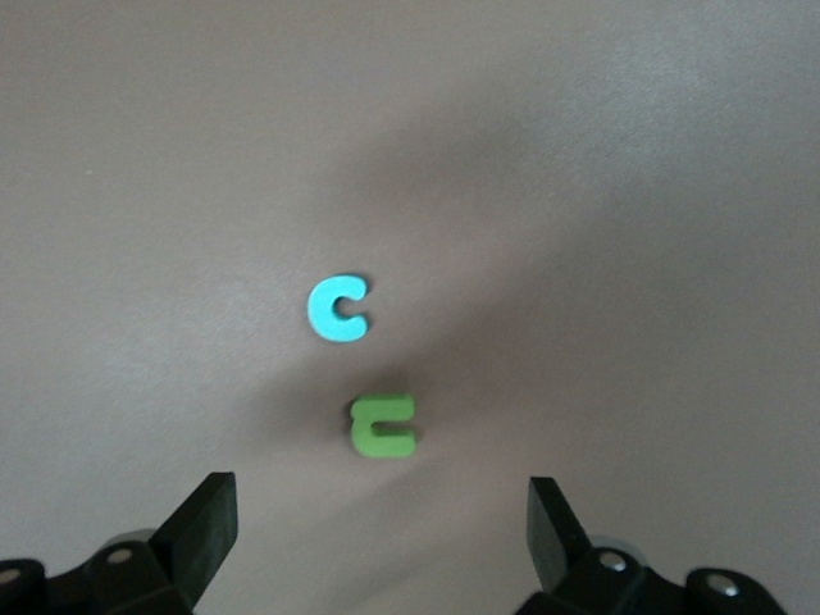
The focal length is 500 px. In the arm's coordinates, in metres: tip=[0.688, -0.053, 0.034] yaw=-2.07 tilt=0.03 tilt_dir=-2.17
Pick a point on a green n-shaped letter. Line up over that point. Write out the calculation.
Green n-shaped letter: at (374, 441)
Spot straight below the gripper: (386, 458)
Offset right in the image ≈ -0.004 m
Offset up in the image ≈ 0.011 m
Image right, in the arm's axes = (cos(yaw), sin(yaw)) = (cos(-2.07), sin(-2.07)) = (-0.479, -0.878)
Image up, in the arm's axes = (-sin(yaw), cos(yaw)) = (0.878, -0.479)
Move = offset right × image right + offset up × image up = -0.004 × (-0.479, -0.878) + 0.011 × (0.878, -0.479) = (0.012, -0.002) m
Target = tip + move = (0.688, -0.053) + (0.012, -0.002) = (0.700, -0.055) m
Distance to move = √(0.012² + (-0.002)²) = 0.012 m
Lined up already (within 0.02 m)? 0.012 < 0.02, so yes
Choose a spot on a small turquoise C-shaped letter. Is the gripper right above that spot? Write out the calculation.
Small turquoise C-shaped letter: at (335, 327)
Spot straight below the gripper: (386, 458)
Offset right in the image ≈ -0.018 m
Offset up in the image ≈ 0.055 m
Image right, in the arm's axes = (cos(yaw), sin(yaw)) = (cos(-2.07), sin(-2.07)) = (-0.479, -0.878)
Image up, in the arm's axes = (-sin(yaw), cos(yaw)) = (0.878, -0.479)
Move = offset right × image right + offset up × image up = -0.018 × (-0.479, -0.878) + 0.055 × (0.878, -0.479) = (0.057, -0.011) m
Target = tip + move = (0.688, -0.053) + (0.057, -0.011) = (0.745, -0.064) m
Distance to move = √(0.057² + (-0.011)²) = 0.058 m
Lined up (within 0.02 m)? 0.058 ≥ 0.02, so no
